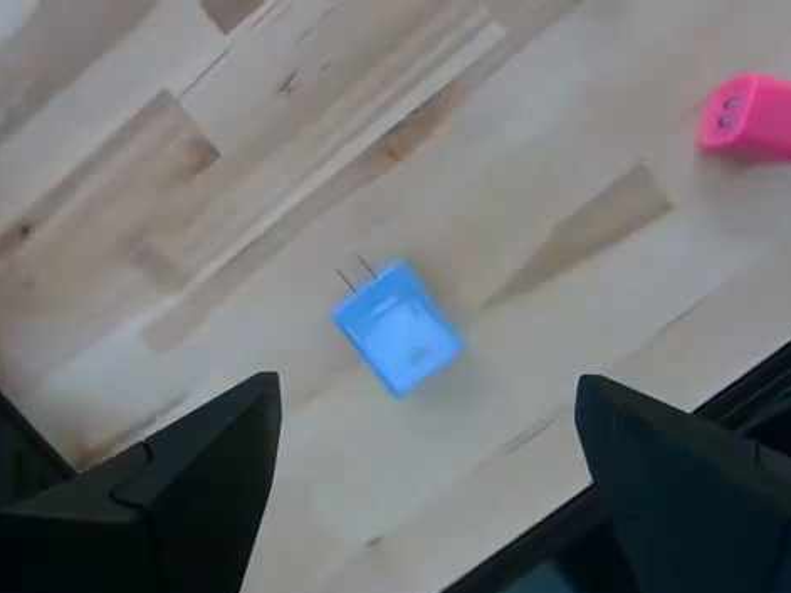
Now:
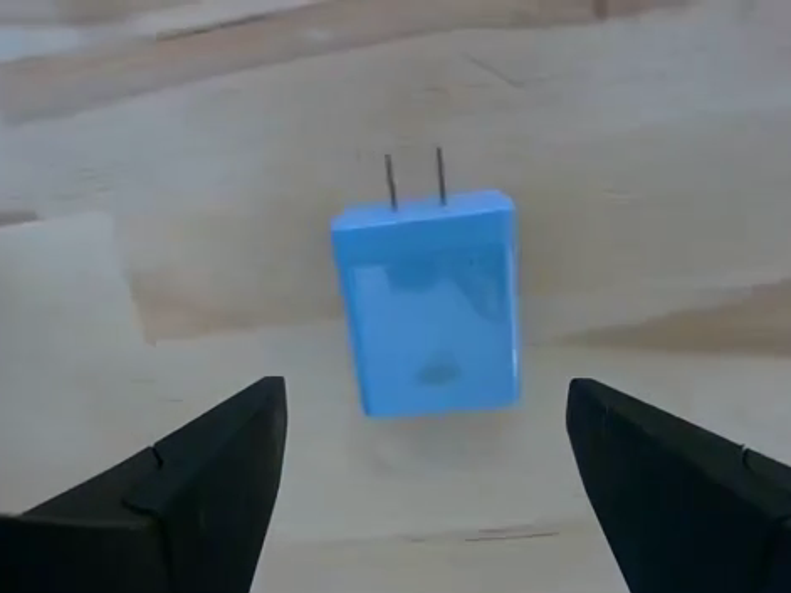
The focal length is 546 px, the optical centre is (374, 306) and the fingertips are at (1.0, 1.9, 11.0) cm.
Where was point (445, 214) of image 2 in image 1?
[378, 280]
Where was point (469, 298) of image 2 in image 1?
[410, 312]
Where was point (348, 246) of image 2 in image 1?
[341, 317]
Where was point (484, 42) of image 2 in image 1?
[353, 198]
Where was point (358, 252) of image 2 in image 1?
[347, 318]
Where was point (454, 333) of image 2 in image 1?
[414, 332]
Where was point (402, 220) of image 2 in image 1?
[360, 294]
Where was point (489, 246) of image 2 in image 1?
[406, 286]
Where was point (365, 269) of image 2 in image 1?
[354, 324]
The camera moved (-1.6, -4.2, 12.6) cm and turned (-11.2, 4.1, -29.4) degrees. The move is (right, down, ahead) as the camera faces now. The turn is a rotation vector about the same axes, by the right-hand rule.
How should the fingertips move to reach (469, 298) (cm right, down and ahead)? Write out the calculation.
In image 1: (410, 312)
Lens distortion: small
With the camera's turn undone = (410, 312) rotated by (11.2, -4.1, 29.4) degrees = (392, 216)
Parallax in y = 216 - 298 = -82 px
Pixels from centre = 216 - 306 = -90 px
Depth = (focal length × move down - pixels from centre × move ahead) / parallax = (546 × (-4.2) - (-90) × 12.6) / (-82) = (-2293.2 - (-1134)) / (-82) = -1159.2 / (-82) = 14.1 cm
Right of the camera = (x - centre x) × depth / focal length = (469 - 374) × 14.1 / 546 = 2.5 cm
Down from the camera = (y - centre y) × depth / focal length = (298 - 306) × 14.1 / 546 = -0.2 cm
Offset = (right, down, depth) - fingertips = (2.5, -0.2, 14.1) - (1.0, 1.9, 11.0) = (1.5, -2.1, 3.1) cm
Between the fingers? no
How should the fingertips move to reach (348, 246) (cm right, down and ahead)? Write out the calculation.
In image 1: (341, 317)
Lens distortion: small
With the camera's turn undone = (341, 317) rotated by (11.2, -4.1, 29.4) degrees = (328, 185)
Parallax in y = 185 - 246 = -61 px
Pixels from centre = 185 - 306 = -121 px
Depth = (focal length × move down - pixels from centre × move ahead) / parallax = (546 × (-4.2) - (-121) × 12.6) / (-61) = (-2293.2 - (-1524.6)) / (-61) = -768.6 / (-61) = 12.6 cm
Right of the camera = (x - centre x) × depth / focal length = (348 - 374) × 12.6 / 546 = -0.6 cm
Down from the camera = (y - centre y) × depth / focal length = (246 - 306) × 12.6 / 546 = -1.4 cm
Offset = (right, down, depth) - fingertips = (-0.6, -1.4, 12.6) - (1.0, 1.9, 11.0) = (-1.6, -3.3, 1.6) cm
Between the fingers? no
